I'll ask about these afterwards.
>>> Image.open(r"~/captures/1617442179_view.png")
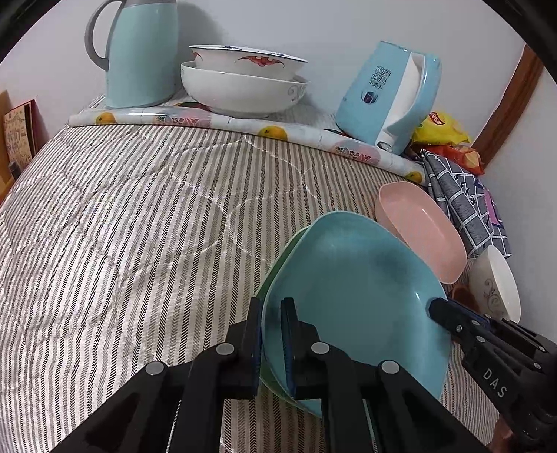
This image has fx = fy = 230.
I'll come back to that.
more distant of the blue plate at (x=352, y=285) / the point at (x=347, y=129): The point at (x=347, y=129)
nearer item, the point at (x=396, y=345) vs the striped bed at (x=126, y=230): The point at (x=396, y=345)
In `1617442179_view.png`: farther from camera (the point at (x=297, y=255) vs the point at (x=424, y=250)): The point at (x=424, y=250)
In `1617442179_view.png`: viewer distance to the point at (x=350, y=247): 16.8 cm
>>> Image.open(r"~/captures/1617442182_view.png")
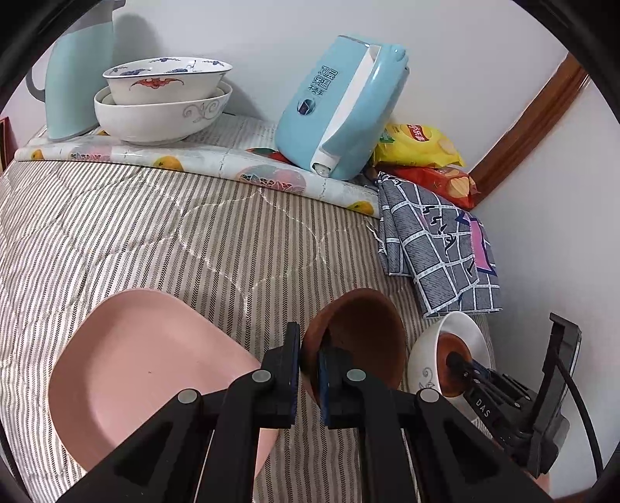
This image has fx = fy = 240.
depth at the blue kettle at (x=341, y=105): 21.9 cm
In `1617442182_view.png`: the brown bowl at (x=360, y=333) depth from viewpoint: 13.5 cm
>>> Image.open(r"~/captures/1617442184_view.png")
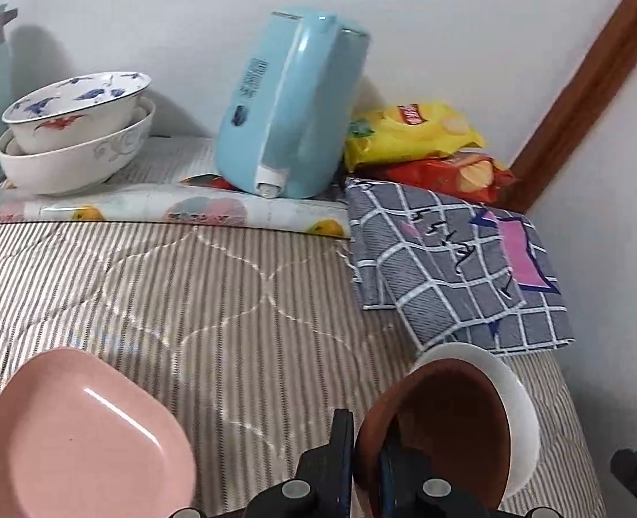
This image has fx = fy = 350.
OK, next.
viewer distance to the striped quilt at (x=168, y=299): 27.4 cm
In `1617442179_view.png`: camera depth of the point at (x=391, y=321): 15.0 cm
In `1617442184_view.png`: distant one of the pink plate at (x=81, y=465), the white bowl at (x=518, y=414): The white bowl
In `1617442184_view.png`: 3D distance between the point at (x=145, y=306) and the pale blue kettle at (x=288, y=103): 19.4 cm
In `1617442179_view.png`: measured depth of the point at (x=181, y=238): 17.1 cm
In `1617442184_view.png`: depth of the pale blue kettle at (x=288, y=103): 26.0 cm
